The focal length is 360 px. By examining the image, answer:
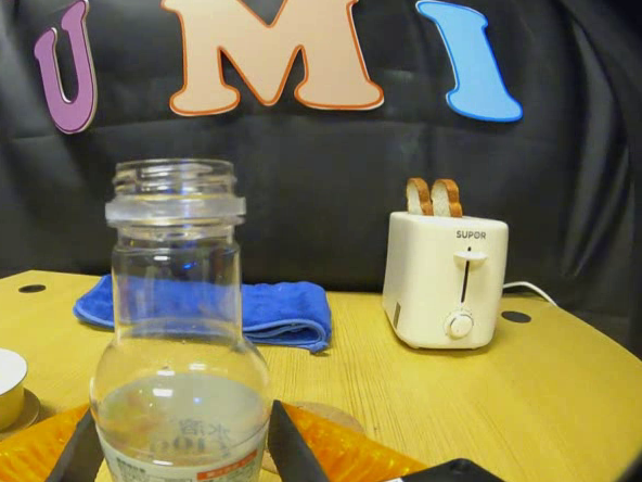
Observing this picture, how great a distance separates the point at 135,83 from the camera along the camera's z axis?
1.527 ft

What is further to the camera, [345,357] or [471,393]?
[345,357]

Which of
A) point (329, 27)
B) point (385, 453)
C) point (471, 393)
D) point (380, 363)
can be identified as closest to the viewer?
point (385, 453)

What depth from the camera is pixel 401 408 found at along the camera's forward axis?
0.23 m

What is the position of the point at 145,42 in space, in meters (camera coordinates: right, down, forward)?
(-0.257, -0.398, 0.449)

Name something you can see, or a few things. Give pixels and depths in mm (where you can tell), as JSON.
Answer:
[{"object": "folded blue plush towel", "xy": [258, 309], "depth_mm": 378}, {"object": "water bottle", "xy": [177, 381]}, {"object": "boxy white toaster", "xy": [447, 277], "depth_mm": 319}]

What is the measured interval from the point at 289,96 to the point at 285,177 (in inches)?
5.51

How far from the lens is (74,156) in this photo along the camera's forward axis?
0.50 meters

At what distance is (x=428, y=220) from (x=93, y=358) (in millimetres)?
346

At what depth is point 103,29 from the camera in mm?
441

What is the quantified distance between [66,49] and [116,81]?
0.14m

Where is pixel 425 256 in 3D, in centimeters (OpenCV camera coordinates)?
(10.3, 1.5, 32.7)

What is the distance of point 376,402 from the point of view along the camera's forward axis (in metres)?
0.24

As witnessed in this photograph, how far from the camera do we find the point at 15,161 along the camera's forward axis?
0.49 meters

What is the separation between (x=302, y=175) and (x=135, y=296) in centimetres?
44.3

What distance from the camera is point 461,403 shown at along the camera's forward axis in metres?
0.23

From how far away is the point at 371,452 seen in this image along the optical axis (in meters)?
0.10

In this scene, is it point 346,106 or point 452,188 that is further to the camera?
point 346,106
